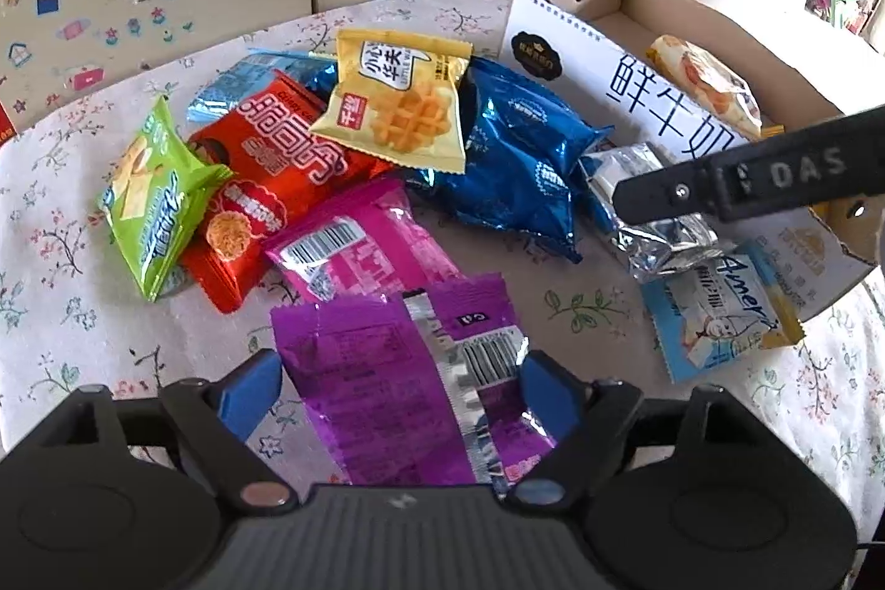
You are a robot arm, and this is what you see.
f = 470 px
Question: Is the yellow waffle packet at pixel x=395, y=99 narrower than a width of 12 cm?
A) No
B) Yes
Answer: B)

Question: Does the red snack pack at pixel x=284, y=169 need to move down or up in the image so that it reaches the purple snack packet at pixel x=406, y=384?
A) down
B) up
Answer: A)

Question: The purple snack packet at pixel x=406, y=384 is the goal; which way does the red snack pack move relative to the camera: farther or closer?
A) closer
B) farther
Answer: A)

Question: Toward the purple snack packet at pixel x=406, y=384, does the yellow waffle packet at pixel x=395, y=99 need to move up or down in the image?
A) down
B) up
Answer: A)

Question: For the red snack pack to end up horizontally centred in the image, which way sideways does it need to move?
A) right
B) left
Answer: A)

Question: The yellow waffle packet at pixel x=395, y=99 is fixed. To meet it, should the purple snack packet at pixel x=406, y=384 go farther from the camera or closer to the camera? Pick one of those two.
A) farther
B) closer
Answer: A)

